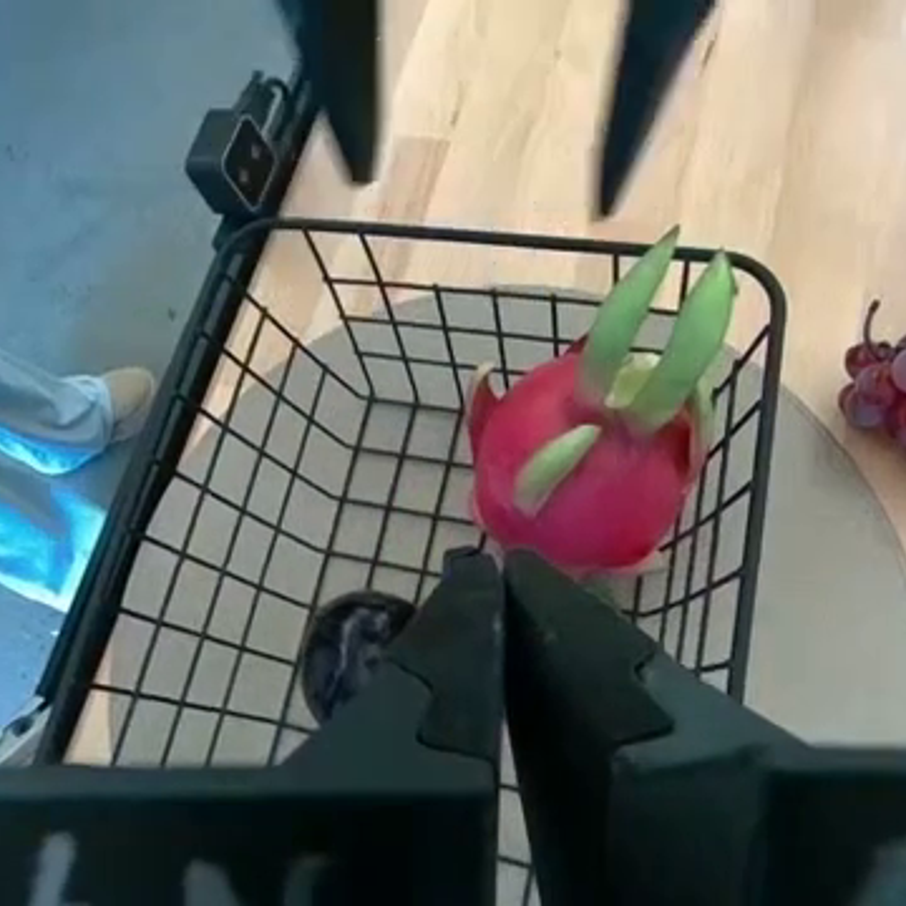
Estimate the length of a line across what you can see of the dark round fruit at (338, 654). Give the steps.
Actual size ~ 5.3 cm
Edge pixels: (307, 702), (379, 595)
Size in the image = sqrt((379 - 307)**2 + (702 - 595)**2) = 129 px
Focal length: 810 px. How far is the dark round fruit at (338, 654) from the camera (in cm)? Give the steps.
Depth = focal length * actual size / size in the image = 810 * 5.3 / 129 = 33.3 cm
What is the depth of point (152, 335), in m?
1.583
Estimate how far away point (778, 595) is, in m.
0.355
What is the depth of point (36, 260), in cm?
173.9
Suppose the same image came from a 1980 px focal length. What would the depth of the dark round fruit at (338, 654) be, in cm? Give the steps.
Depth = focal length * actual size / size in the image = 1980 * 5.3 / 129 = 81.3 cm
